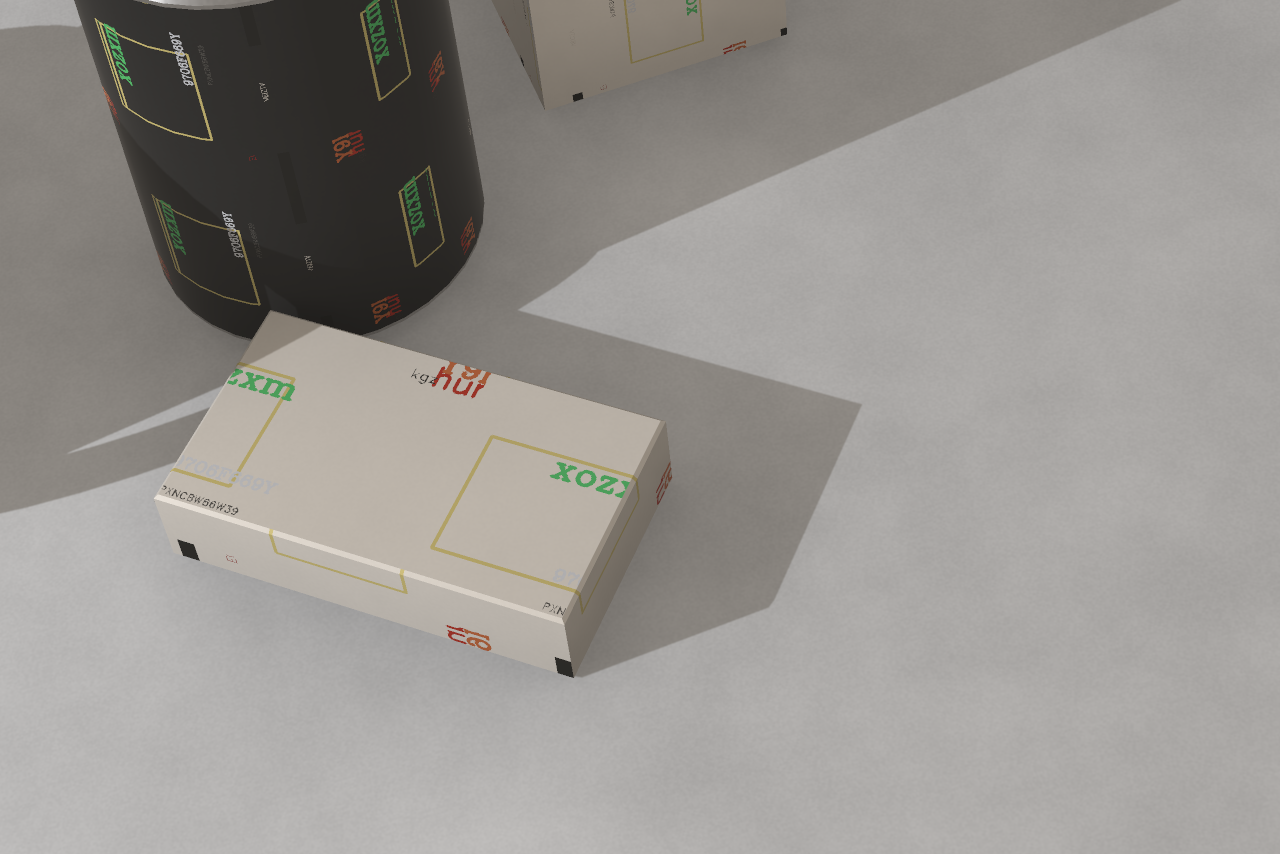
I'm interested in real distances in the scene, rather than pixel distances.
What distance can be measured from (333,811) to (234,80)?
14.2cm

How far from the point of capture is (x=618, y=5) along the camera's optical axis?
2.034ft

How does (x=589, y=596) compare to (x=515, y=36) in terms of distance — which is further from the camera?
(x=515, y=36)

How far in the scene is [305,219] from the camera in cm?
56.3

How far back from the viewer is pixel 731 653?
0.54m

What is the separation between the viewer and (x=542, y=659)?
54.2 cm

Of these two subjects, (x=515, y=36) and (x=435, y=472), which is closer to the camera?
(x=435, y=472)

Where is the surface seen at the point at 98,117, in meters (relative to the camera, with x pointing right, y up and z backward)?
(-0.128, 0.073, -0.648)

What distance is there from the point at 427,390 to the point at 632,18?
0.371 feet

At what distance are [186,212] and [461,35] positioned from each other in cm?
11.2

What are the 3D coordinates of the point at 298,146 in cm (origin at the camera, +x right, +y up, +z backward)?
(-6.8, 5.6, -54.6)

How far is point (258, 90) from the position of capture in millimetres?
533

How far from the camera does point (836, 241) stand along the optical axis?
0.61 meters

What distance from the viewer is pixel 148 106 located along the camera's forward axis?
54.5cm

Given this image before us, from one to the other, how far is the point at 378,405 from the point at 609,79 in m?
0.12

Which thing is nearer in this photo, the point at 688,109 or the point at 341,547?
the point at 341,547

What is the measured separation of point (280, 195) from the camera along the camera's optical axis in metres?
0.56
